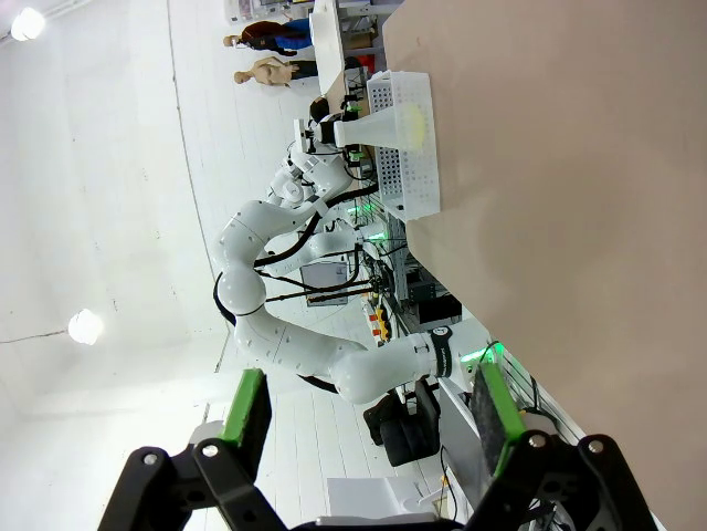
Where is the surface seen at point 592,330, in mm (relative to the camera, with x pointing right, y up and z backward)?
(241, -59, -361)

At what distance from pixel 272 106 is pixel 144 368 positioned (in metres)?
3.25

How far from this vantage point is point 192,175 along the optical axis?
3.98m

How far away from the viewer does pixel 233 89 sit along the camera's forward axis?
3.77 m

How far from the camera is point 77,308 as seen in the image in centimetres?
408.5

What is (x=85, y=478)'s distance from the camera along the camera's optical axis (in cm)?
255.0

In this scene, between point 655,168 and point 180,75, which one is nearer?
point 655,168

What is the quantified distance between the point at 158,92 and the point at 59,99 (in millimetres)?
1275

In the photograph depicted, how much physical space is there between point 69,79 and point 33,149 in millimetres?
914

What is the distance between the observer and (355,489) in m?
1.39

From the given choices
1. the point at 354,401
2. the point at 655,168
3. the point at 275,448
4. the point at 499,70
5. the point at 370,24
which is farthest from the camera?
the point at 370,24

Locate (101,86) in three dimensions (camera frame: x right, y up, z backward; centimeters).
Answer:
(-280.2, 202.8, -339.9)

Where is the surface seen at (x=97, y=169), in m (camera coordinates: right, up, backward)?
(-2.884, 1.142, -3.687)

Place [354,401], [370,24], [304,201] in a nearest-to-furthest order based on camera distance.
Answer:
[354,401] → [304,201] → [370,24]

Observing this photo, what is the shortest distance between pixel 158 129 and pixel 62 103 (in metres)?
1.30

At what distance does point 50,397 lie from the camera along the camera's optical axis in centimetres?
344.6

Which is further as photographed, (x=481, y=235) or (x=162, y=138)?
(x=162, y=138)

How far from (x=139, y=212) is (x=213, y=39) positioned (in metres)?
2.05

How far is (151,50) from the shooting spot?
3420mm

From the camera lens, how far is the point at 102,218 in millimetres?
3866

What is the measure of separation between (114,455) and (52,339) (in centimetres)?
251.3

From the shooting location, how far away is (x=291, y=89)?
3915 mm
